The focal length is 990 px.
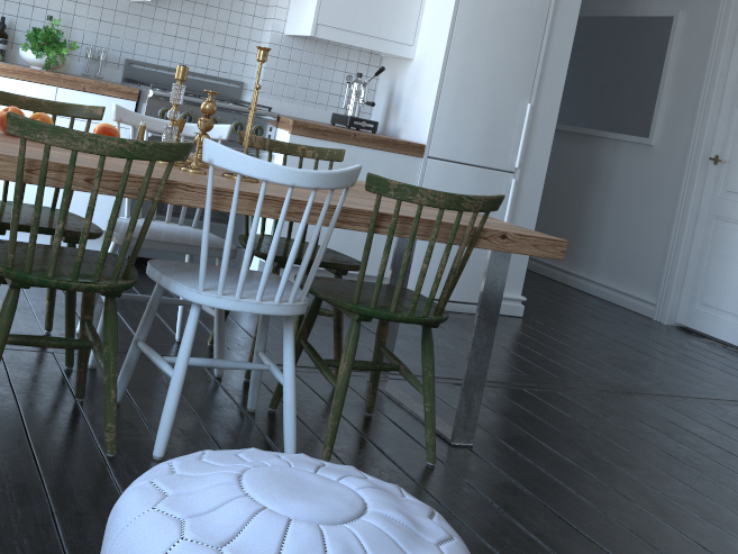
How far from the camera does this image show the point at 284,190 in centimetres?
290

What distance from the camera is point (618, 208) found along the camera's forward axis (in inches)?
285

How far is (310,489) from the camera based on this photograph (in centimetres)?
164

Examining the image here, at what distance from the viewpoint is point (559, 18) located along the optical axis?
554 centimetres

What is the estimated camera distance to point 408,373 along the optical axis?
3.14 m

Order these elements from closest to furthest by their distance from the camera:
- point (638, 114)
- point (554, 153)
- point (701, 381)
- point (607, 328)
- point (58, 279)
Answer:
point (58, 279) < point (701, 381) < point (607, 328) < point (638, 114) < point (554, 153)

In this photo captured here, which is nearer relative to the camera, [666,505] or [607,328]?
[666,505]

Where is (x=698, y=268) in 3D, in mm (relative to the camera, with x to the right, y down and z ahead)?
(2137, -72, 6633)

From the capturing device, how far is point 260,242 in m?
3.64

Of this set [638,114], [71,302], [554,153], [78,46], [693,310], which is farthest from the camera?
[554,153]

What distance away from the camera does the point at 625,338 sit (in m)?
5.88

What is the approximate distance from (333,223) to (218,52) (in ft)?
10.2

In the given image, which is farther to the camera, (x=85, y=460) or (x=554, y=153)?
(x=554, y=153)

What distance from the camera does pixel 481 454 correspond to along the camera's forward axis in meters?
3.26

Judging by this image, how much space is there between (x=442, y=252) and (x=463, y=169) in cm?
47

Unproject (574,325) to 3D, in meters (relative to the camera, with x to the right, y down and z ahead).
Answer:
(1.20, 0.27, 5.99)

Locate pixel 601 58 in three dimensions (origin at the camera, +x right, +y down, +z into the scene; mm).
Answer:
(1774, -1657, 7491)

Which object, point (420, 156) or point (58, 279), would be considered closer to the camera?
point (58, 279)

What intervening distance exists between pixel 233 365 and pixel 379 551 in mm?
1441

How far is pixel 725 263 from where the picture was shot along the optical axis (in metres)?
6.44

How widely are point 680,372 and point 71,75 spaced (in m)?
3.42

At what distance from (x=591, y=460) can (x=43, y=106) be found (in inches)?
87.5

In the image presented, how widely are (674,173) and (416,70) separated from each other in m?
2.29
